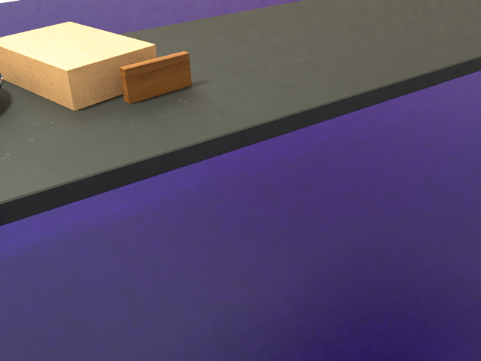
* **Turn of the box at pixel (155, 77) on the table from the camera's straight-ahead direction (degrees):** 51 deg
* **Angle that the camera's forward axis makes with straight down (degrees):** 60 deg
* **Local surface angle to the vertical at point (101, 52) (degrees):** 90 deg
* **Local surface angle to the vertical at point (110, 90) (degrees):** 0 deg
